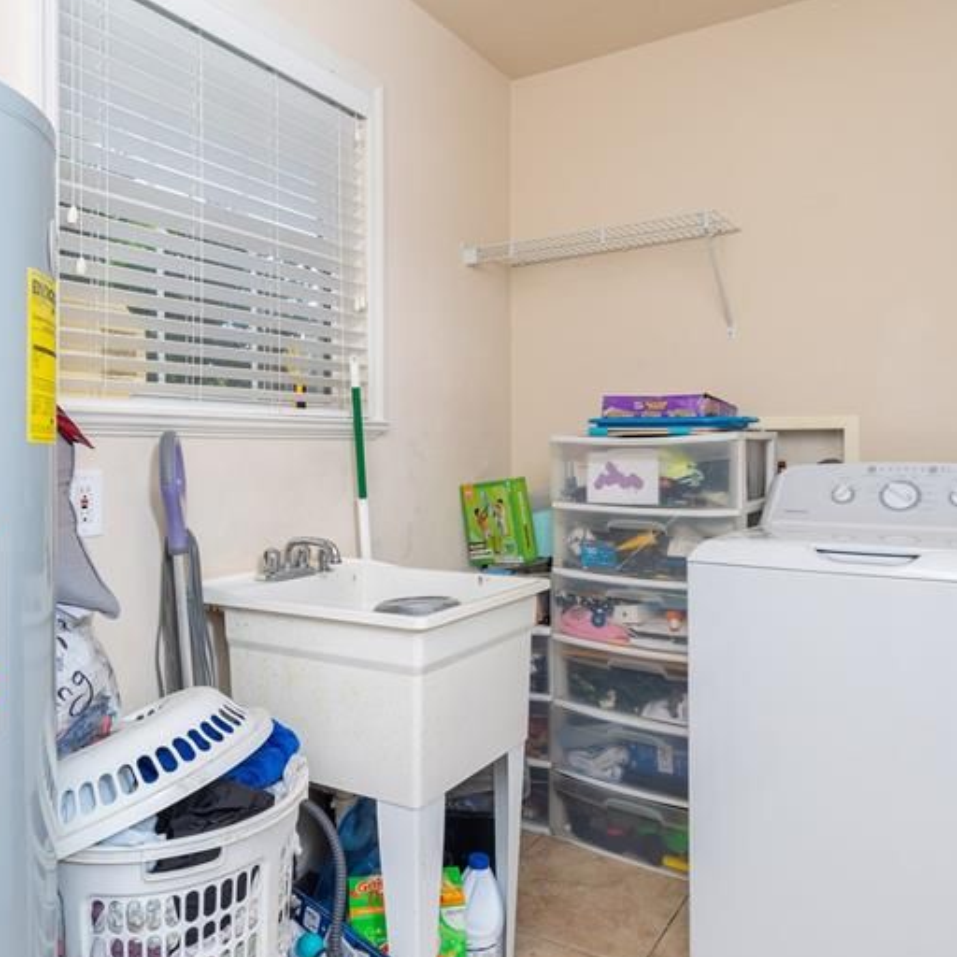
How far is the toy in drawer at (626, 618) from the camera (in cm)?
229.5
